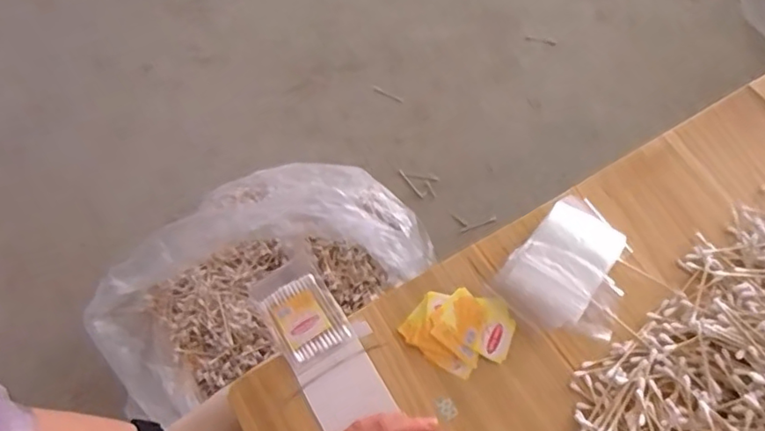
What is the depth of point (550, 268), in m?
0.483
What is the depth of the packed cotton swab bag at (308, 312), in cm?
49.9
